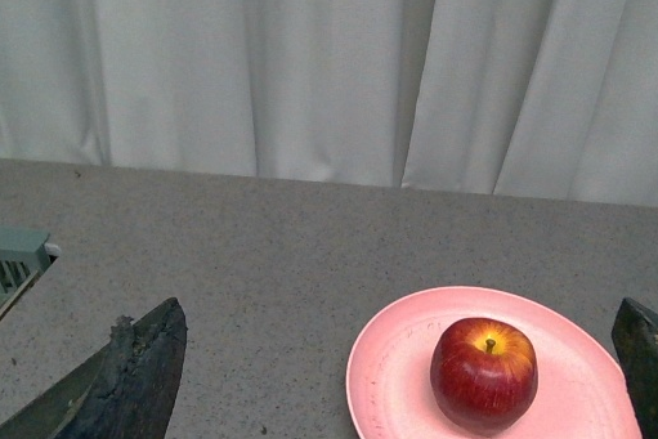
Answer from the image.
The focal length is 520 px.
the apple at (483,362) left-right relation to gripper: right
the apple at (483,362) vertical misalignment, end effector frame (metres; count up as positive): -0.197
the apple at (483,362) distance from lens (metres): 0.357
